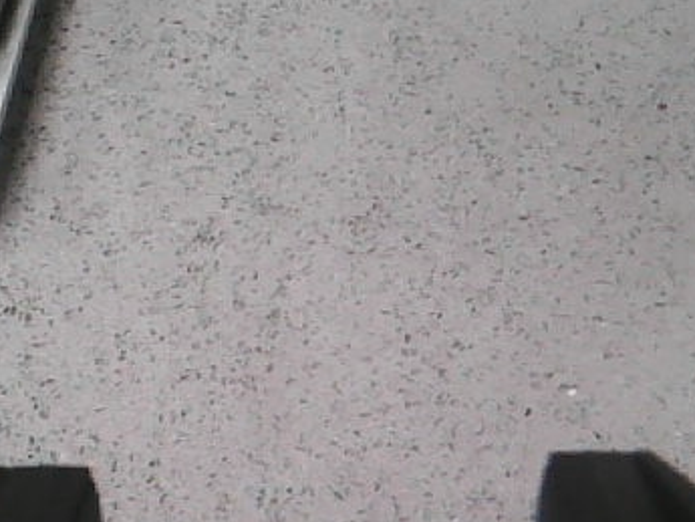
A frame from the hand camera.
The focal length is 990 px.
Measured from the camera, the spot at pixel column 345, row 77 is 14 inches away.
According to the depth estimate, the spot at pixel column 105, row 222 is 13 inches from the camera.
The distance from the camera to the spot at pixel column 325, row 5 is 15 inches.
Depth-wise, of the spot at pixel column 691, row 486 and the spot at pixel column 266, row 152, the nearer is the spot at pixel column 691, row 486.
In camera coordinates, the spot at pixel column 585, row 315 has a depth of 12 inches.
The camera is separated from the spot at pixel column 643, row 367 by 12 inches.
